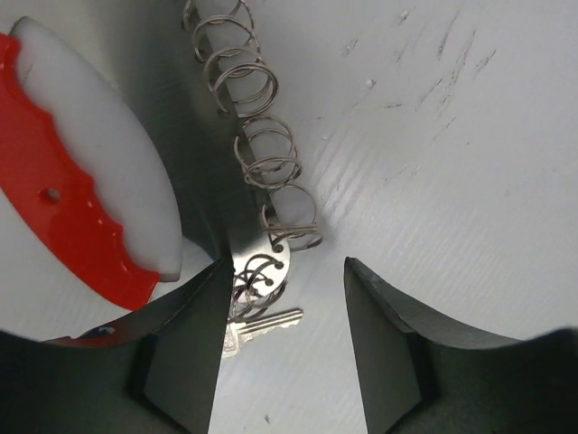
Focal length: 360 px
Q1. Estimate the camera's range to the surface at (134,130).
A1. 13.2 cm.

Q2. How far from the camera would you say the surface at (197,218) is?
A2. 14.9 cm.

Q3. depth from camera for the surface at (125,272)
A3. 14.9 cm.

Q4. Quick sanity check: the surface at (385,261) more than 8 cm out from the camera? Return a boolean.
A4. True

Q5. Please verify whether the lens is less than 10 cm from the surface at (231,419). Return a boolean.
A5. False

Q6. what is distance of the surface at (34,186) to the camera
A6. 12.8 cm.

